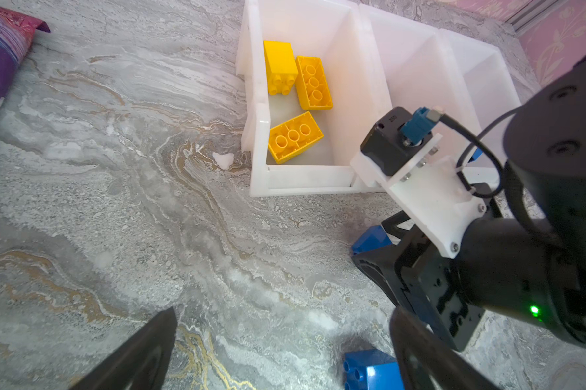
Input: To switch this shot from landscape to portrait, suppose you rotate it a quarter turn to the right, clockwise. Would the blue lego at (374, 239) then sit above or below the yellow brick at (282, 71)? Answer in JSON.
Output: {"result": "below"}
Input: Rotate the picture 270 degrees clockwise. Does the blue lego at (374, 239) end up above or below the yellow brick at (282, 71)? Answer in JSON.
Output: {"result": "above"}
